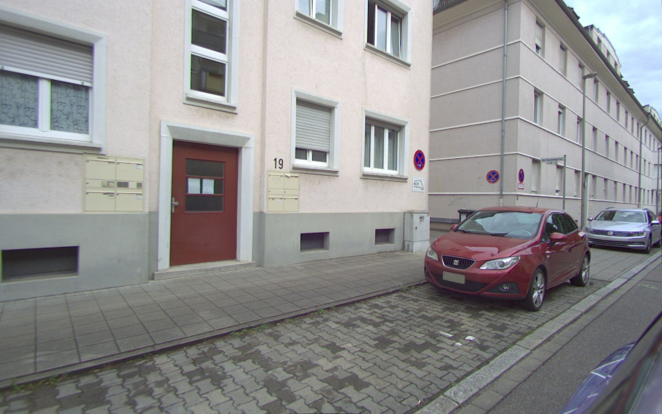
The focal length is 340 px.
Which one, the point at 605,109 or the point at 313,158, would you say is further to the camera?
the point at 605,109

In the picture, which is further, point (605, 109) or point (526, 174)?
point (605, 109)

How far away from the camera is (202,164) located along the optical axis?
7886 mm

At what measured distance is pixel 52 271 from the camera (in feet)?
15.5

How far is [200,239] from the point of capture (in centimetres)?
624

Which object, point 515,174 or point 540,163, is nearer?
point 515,174

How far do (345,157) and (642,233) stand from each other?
415 inches

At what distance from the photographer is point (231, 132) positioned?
250 inches

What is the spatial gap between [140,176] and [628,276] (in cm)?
957

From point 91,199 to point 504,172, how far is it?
14.3 m

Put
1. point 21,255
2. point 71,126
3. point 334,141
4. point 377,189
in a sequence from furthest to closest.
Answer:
point 377,189 > point 334,141 > point 71,126 > point 21,255

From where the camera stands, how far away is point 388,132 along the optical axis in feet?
30.9

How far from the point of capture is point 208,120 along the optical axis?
20.1 feet

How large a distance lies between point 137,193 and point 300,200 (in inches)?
122

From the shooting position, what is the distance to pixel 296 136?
291 inches

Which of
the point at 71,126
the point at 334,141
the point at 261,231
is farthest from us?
the point at 334,141

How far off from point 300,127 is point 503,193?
10500 millimetres

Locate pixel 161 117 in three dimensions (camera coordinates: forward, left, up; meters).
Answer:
(5.63, 2.71, 1.35)

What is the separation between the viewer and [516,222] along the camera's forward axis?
7.32 meters

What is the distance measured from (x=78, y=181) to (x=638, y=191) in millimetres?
42855

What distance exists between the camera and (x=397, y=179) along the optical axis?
9.41 m

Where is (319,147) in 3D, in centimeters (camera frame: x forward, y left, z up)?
(784, 17, 123)

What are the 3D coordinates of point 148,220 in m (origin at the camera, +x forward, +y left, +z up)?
(5.34, 2.79, -0.27)
